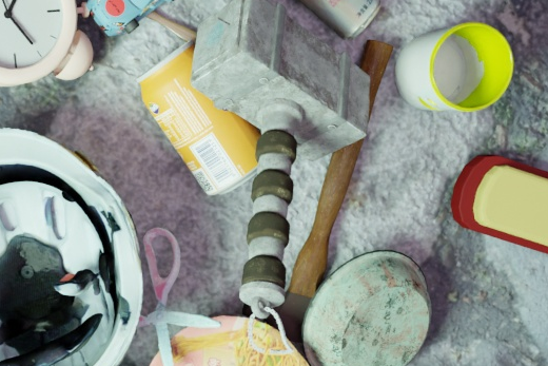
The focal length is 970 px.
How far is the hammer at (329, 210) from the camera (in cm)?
102.0
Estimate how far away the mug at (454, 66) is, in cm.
96.7
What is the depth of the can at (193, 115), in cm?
96.8
